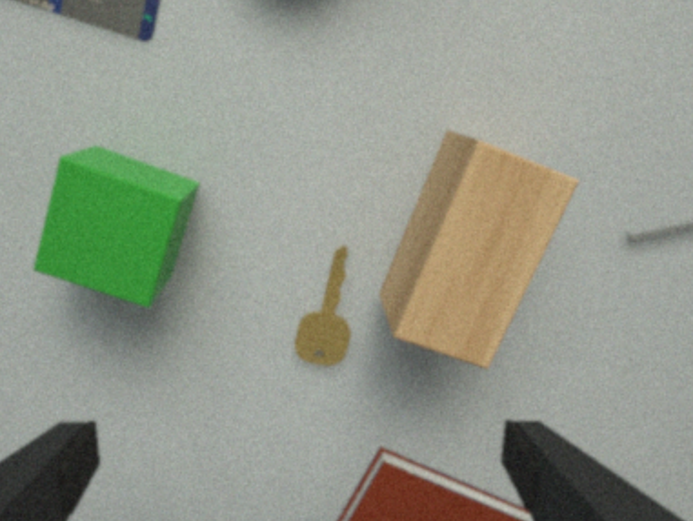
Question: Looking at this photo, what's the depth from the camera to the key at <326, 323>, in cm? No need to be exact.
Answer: 26cm

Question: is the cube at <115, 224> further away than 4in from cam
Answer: yes

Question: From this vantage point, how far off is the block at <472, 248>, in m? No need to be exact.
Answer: 0.20m

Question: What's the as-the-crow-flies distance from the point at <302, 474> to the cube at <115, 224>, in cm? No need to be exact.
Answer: 13cm

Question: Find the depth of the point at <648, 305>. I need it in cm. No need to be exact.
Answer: 26cm

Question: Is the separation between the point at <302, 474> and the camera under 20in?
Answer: yes

